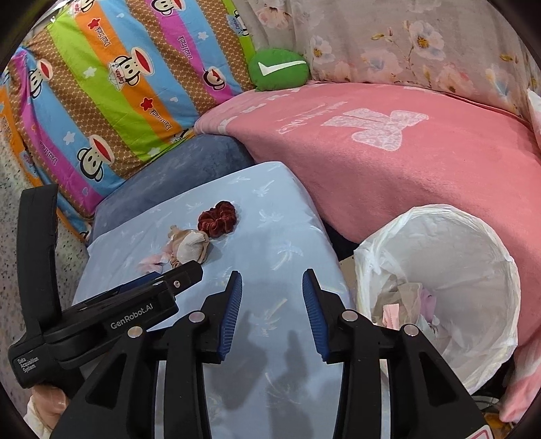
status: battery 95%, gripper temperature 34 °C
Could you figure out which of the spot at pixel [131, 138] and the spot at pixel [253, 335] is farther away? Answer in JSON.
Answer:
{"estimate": "spot at pixel [131, 138]"}
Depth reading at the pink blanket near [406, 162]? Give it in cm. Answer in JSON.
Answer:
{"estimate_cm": 29.0}
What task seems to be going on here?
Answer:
It looks like crumpled scraps are being cleared off the blue surface, probably into the bin.
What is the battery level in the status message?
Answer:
The battery level is 95%.
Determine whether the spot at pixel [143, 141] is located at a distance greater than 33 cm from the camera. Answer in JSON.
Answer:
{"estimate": true}
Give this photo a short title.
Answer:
Gripper in a bedside room
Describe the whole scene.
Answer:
A black gripper held by a hand reaches over a narrow surface with a pale blue patterned cover, where a dark reddish scrunched item and some crumpled tissue-like pieces lie. To the right is a bin lined with a white bag, and behind it is a bed with pink bedding. Colorful striped cartoon fabric and floral curtains fill the background.
